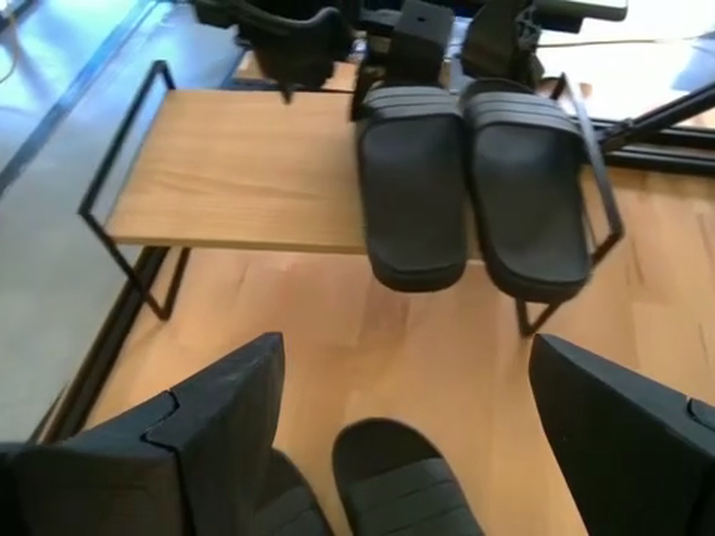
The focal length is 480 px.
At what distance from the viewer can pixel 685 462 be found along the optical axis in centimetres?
5.8

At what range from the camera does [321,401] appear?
0.465m

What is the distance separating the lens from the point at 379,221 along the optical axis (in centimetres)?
36.9

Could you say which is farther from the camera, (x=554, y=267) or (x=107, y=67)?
(x=107, y=67)

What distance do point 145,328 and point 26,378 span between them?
1.233 metres

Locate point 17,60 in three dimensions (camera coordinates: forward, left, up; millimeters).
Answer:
(2369, 1696, 1036)

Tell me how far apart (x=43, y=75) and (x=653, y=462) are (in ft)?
9.463

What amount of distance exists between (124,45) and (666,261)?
106.23 inches

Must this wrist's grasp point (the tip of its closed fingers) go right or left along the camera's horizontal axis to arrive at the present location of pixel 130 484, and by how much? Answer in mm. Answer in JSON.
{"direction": "left", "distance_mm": 32}

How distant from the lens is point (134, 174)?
43.8cm

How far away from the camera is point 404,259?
0.351 metres

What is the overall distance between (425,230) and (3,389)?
5.162ft

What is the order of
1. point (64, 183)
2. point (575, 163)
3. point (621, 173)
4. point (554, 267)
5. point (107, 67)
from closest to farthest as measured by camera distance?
point (554, 267) < point (575, 163) < point (621, 173) < point (64, 183) < point (107, 67)

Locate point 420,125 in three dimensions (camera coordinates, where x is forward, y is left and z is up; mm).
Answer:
(400, -52, 117)

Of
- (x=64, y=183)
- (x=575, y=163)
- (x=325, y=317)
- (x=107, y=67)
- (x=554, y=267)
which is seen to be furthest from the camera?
(x=107, y=67)

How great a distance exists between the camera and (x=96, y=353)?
0.482 metres

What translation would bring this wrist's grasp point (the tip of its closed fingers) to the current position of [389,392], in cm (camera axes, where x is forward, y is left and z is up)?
(36.0, -2.2, -10.1)

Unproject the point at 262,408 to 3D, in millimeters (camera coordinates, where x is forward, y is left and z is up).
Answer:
(90, 18, -26)

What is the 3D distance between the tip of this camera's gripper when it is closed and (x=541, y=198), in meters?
0.306

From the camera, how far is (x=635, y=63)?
795 millimetres

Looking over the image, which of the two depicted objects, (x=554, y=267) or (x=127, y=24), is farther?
(x=127, y=24)

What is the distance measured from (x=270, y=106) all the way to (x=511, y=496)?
437mm

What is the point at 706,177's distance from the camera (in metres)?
0.636

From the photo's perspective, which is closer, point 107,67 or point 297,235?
point 297,235

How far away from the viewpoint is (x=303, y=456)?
43.5cm

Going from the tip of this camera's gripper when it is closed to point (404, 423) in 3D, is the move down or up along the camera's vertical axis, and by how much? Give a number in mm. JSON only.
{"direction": "down", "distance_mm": 119}

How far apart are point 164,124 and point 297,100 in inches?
5.35
